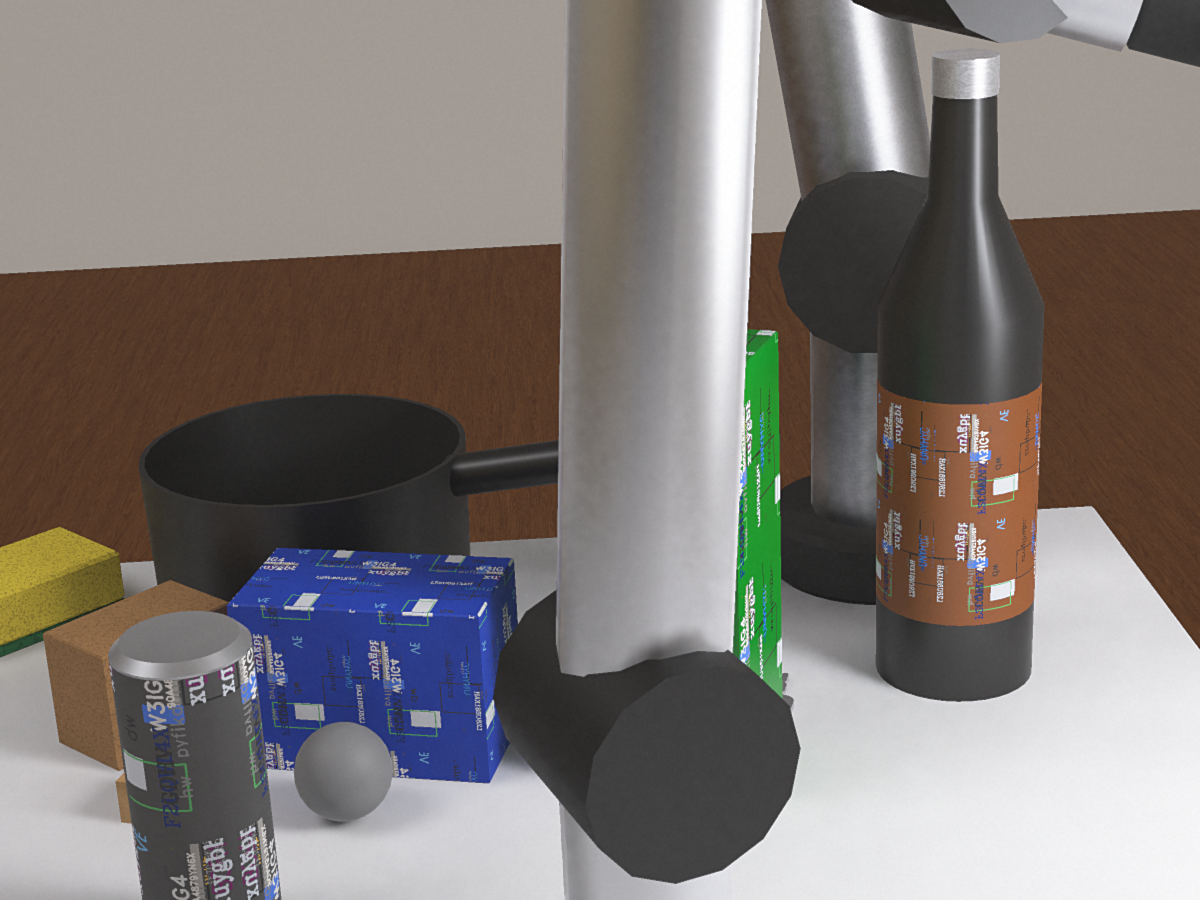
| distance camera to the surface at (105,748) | 93.7 cm |
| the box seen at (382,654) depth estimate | 89.8 cm |
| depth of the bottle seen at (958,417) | 91.6 cm |
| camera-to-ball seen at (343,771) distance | 86.3 cm |
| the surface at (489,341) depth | 474.6 cm |
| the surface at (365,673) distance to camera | 90.3 cm |
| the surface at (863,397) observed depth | 105.5 cm |
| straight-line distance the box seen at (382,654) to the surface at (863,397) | 30.5 cm |
